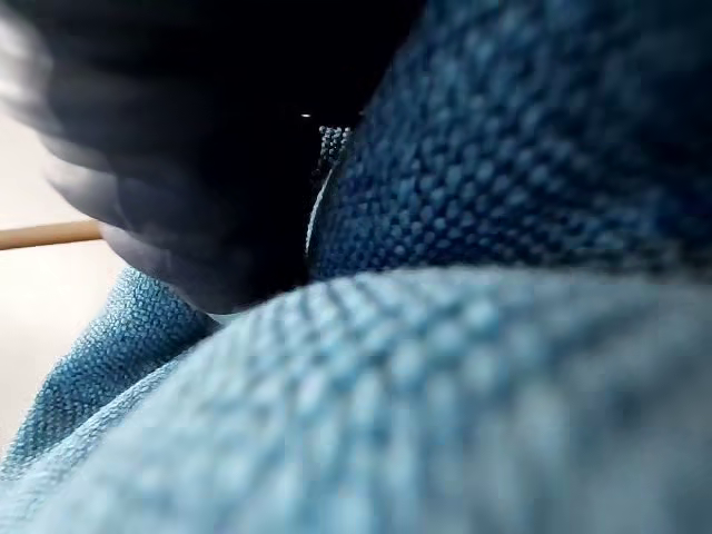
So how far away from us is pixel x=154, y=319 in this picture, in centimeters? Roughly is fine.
8 centimeters
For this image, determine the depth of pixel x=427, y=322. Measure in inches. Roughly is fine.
2 inches
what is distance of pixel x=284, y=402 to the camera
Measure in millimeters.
35 millimeters
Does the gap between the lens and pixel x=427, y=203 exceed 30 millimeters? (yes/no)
Yes
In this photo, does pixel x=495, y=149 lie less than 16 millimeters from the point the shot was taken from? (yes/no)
No
